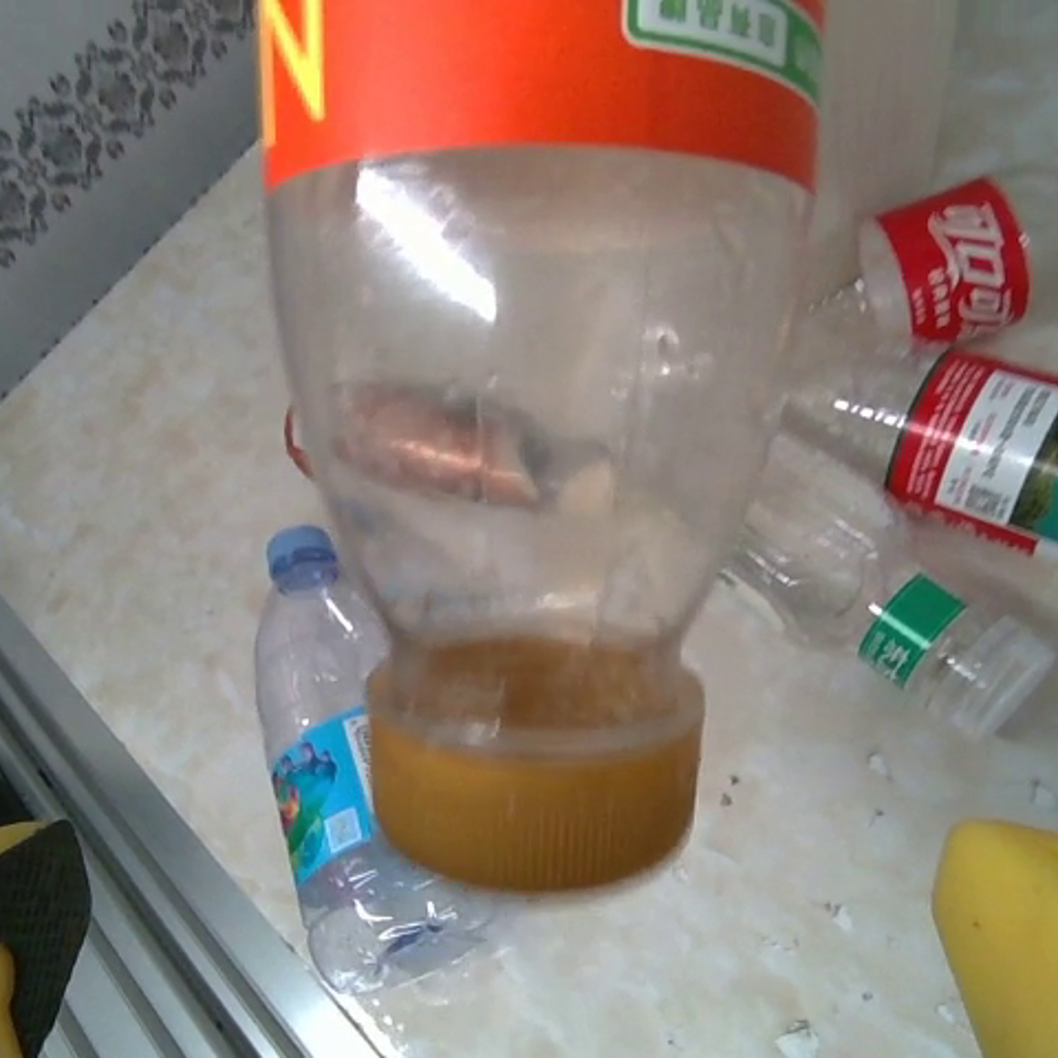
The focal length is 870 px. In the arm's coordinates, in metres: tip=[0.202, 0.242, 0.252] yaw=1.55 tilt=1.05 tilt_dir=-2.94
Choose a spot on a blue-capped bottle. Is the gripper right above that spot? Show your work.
Blue-capped bottle: pixel (318, 818)
Going straight down, the gripper lands at: (511, 865)
Offset right in the image ≈ -0.134 m
Offset up in the image ≈ 0.058 m
Image right, in the arm's axes = (cos(yaw), sin(yaw)) = (cos(1.55), sin(1.55)) = (0.021, 1.000)
Image up, in the arm's axes = (-sin(yaw), cos(yaw)) = (-1.000, 0.021)
Move = offset right * image right + offset up * image up = -0.134 * (0.021, 1.000) + 0.058 * (-1.000, 0.021) = (-0.061, -0.133) m
New position = tip + move = (0.202, 0.242) + (-0.061, -0.133) = (0.141, 0.109) m
Distance to move = sqrt((-0.061)^2 + (-0.133)^2) = 0.146 m
Lined up (within 0.02 m)? 0.146 >= 0.02, so no
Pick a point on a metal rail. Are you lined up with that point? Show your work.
Metal rail: pixel (67, 728)
Going straight down, the gripper lands at: (511, 865)
Offset right in the image ≈ -0.341 m
Offset up in the image ≈ 0.140 m
Image right, in the arm's axes = (cos(yaw), sin(yaw)) = (cos(1.55), sin(1.55)) = (0.021, 1.000)
Image up, in the arm's axes = (-sin(yaw), cos(yaw)) = (-1.000, 0.021)
Move = offset right * image right + offset up * image up = -0.341 * (0.021, 1.000) + 0.140 * (-1.000, 0.021) = (-0.147, -0.338) m
New position = tip + move = (0.202, 0.242) + (-0.147, -0.338) = (0.055, -0.096) m
Distance to move = sqrt((-0.147)^2 + (-0.338)^2) = 0.369 m
Lined up (within 0.02 m)? 0.369 >= 0.02, so no
